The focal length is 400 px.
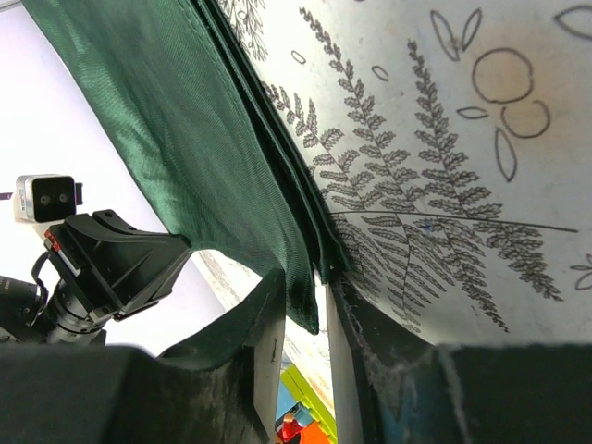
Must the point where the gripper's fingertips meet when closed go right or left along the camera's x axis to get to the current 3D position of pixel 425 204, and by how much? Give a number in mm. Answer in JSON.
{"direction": "right", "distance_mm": 23}

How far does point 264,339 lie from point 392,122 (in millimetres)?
55

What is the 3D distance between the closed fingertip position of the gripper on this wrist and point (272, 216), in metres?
0.030

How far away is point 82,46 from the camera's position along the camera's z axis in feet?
0.872

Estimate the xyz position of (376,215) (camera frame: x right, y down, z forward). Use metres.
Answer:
(0.020, -0.002, 0.101)

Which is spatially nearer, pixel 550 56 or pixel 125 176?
pixel 550 56

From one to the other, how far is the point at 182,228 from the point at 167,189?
37 mm

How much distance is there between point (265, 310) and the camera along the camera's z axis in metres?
0.101

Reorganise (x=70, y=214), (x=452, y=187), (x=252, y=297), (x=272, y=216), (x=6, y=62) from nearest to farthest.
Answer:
(x=452, y=187) < (x=252, y=297) < (x=272, y=216) < (x=70, y=214) < (x=6, y=62)

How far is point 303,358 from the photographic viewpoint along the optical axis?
0.329 metres

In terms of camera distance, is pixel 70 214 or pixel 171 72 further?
pixel 70 214

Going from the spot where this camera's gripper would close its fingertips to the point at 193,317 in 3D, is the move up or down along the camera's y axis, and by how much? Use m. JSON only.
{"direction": "down", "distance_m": 0.179}

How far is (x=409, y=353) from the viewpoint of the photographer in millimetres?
71

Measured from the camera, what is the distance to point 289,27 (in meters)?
0.087

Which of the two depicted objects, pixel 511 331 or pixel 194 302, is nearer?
pixel 511 331

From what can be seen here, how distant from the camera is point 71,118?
70.3 cm

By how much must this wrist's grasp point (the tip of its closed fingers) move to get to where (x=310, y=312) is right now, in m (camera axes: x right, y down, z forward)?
(0.002, 0.017, 0.013)

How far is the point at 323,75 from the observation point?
87 millimetres

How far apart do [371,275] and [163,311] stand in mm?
759

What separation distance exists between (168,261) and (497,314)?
0.286 m

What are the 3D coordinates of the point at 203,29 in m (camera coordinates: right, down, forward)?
(-0.027, -0.056, 0.118)

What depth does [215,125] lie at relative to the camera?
162 millimetres

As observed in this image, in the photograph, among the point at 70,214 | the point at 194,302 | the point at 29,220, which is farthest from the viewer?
the point at 194,302

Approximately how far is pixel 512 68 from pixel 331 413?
392 millimetres

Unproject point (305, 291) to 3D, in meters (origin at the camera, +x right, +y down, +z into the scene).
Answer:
(0.004, 0.028, 0.158)

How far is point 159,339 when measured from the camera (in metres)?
0.810

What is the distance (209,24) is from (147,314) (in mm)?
769
